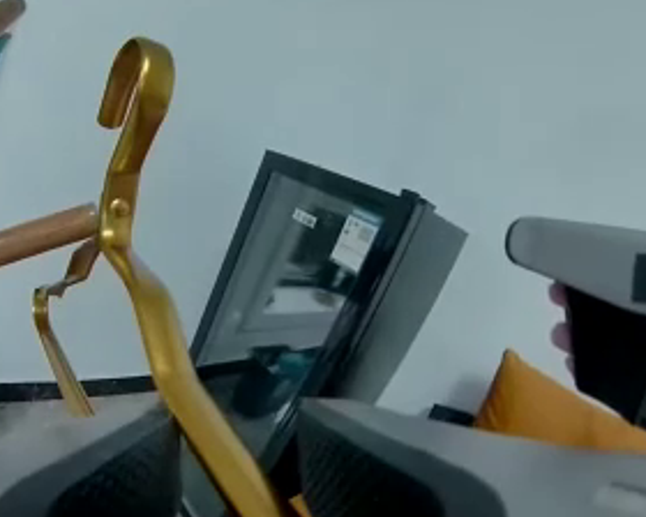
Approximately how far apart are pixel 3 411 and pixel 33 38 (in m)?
1.11

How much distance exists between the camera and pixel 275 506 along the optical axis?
0.279 feet

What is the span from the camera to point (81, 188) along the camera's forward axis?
75.2cm

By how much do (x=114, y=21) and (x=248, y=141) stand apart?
1.802ft

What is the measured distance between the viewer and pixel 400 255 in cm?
61.7

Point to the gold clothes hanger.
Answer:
(153, 312)

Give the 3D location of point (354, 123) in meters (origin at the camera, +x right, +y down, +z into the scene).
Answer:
(0.112, -0.431, 1.093)

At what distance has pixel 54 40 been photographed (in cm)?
55.0

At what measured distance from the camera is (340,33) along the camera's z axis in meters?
1.11

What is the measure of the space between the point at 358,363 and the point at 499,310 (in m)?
0.40

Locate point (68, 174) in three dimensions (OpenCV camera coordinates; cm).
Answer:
(-64.0, -21.3, 71.1)

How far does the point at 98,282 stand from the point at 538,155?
1.25 meters

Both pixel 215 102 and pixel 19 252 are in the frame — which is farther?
pixel 215 102

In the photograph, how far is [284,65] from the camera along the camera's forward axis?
41.53 inches

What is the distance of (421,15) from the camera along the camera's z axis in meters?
0.97

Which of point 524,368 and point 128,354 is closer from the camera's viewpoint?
point 524,368

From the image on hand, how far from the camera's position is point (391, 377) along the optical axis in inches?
38.70

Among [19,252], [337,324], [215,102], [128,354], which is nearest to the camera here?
[19,252]
